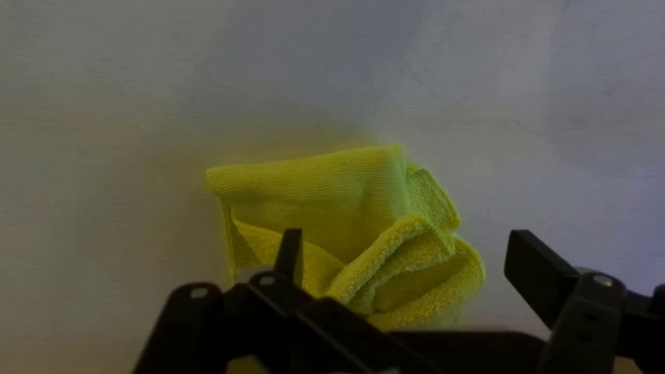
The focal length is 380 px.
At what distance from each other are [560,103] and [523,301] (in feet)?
0.555

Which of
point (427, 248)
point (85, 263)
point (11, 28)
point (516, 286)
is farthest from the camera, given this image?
point (85, 263)

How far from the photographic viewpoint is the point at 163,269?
1.047 ft

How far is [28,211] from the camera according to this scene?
0.305 metres

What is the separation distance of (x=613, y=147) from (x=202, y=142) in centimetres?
31.9

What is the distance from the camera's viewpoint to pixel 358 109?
0.943 ft

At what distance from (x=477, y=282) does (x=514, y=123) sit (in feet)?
0.416

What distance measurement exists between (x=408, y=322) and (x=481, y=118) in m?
0.160

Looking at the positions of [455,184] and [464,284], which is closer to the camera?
[464,284]

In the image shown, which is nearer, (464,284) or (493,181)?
(464,284)

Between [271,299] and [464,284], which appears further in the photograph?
[464,284]

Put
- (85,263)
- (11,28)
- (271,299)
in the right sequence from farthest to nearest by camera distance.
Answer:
(85,263) → (11,28) → (271,299)

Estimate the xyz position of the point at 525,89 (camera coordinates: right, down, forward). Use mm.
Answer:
(143, -75, 285)

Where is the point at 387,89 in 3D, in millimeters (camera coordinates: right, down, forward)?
(40, -74, 284)

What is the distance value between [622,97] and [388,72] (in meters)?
0.179

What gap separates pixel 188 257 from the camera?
1.039ft

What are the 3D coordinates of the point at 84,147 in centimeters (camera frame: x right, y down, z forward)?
(-19.2, -3.2, 29.3)

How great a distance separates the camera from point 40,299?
1.068ft

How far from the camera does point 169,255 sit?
0.316 m

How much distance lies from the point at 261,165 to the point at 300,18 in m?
0.108

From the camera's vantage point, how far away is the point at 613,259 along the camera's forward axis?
1.061ft

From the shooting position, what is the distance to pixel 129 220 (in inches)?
12.14

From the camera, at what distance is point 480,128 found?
0.959 feet
